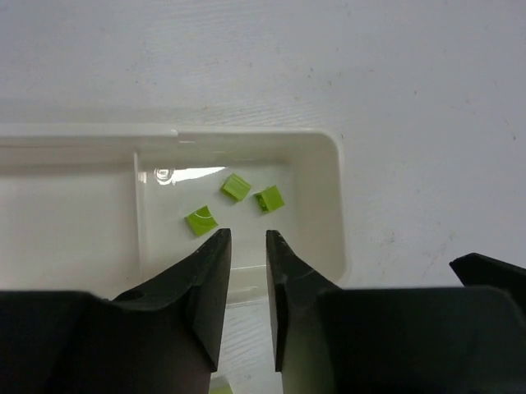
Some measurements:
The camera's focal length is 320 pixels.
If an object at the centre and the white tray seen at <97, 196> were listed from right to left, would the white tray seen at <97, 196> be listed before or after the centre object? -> after
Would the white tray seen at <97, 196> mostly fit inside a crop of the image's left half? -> yes
